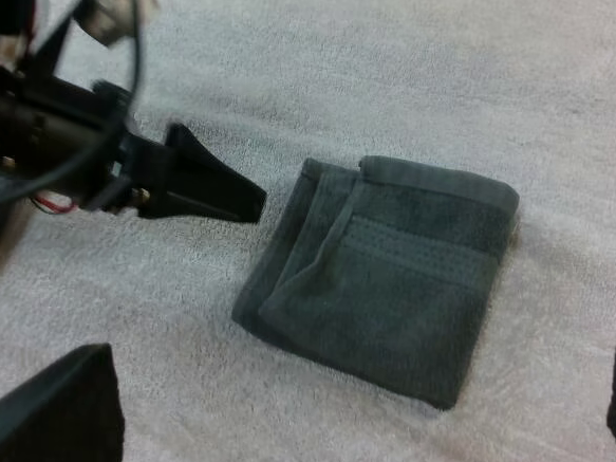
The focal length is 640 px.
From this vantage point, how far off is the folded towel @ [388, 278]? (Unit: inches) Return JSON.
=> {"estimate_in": 17.1}
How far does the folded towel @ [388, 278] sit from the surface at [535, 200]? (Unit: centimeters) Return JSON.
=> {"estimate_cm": 11.4}
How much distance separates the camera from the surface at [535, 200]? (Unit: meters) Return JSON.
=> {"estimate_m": 0.438}
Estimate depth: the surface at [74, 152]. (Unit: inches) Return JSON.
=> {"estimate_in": 13.7}
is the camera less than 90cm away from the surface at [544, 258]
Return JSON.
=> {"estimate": true}
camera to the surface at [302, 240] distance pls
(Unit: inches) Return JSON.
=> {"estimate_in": 18.4}
